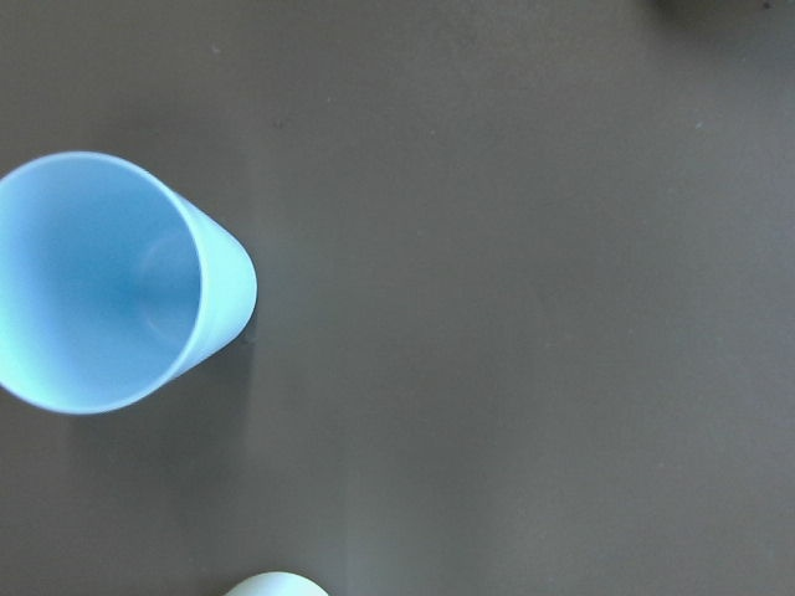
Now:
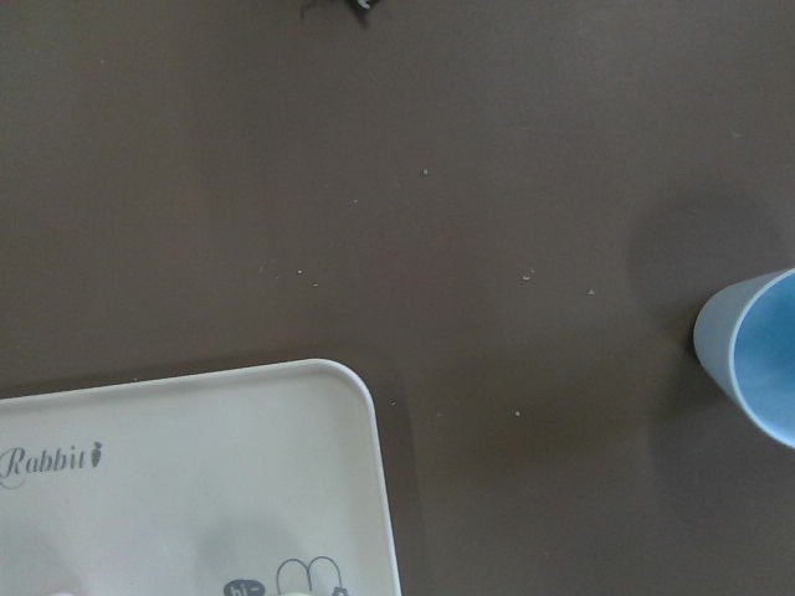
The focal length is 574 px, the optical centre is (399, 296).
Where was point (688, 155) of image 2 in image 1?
[162, 63]
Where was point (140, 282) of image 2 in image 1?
out of view
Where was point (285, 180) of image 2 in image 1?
out of view
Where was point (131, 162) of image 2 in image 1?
out of view
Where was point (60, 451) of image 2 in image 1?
out of view
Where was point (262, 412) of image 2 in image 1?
out of view
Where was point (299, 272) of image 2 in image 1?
out of view
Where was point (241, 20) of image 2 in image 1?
out of view
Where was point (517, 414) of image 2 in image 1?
out of view
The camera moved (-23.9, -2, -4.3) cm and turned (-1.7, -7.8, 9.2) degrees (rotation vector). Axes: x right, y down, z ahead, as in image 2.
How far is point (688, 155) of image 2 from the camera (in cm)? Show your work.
In image 1: (162, 63)
Lens distortion: small
With the camera's turn undone = (162, 63) rotated by (1.7, 7.8, -9.2) degrees = (213, 88)
Shift in x = 213 - 688 = -475 px
Pixels from centre = 213 - 399 = -186 px
Depth = (focal length × move right - pixels from centre × move ahead) / shift = (574 × (-23.9) - (-186) × (-4.3)) / (-475) = (-13718.6 - 799.8) / (-475) = -14518.4 / (-475) = 30.6 cm
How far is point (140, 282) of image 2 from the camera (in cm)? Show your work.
In image 1: out of view, so can't triangulate
Estimated depth ≈ 36.9 cm
